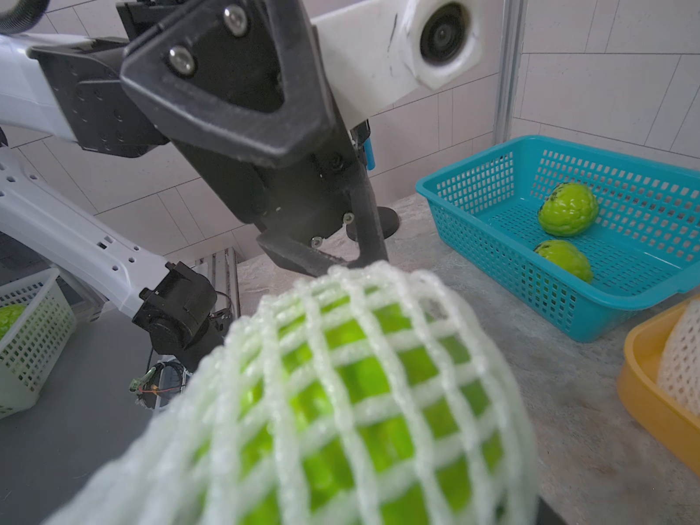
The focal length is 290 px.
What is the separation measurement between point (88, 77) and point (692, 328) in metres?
0.522

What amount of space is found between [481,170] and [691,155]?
0.966ft

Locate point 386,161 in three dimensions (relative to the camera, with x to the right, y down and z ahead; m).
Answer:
(0.090, -0.228, 0.734)

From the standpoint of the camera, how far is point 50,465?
1.234 ft

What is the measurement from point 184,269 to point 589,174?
24.81 inches

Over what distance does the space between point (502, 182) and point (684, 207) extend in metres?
0.247

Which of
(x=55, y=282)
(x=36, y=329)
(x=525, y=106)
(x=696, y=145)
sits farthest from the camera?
(x=525, y=106)

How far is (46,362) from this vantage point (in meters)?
0.499

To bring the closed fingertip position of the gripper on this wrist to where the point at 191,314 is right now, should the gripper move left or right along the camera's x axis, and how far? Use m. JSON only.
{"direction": "left", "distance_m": 0.205}

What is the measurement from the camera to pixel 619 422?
285 mm

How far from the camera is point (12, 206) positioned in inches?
11.24

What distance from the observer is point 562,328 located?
0.361m

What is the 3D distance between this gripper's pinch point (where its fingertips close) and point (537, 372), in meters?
0.335

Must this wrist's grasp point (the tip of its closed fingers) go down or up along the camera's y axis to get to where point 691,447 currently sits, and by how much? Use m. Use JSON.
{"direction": "down", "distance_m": 0.083}

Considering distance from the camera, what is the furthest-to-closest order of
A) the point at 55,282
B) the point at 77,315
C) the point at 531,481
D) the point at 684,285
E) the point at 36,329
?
the point at 77,315 → the point at 55,282 → the point at 36,329 → the point at 684,285 → the point at 531,481

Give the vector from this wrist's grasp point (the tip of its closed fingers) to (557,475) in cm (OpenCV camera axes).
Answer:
(19.3, 12.9, 17.2)

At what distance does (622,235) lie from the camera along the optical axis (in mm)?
453

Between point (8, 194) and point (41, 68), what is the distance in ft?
0.578

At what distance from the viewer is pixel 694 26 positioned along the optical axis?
16.66 inches

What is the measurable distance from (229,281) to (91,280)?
273mm

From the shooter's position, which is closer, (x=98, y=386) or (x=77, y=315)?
(x=98, y=386)

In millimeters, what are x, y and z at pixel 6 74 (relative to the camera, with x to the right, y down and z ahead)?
(-219, -112, 193)

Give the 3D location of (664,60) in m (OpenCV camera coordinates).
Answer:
(0.474, -0.283, 0.461)

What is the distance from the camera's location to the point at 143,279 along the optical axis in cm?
35.2

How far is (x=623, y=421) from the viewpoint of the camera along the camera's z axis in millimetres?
284

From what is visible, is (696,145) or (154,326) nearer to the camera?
(154,326)
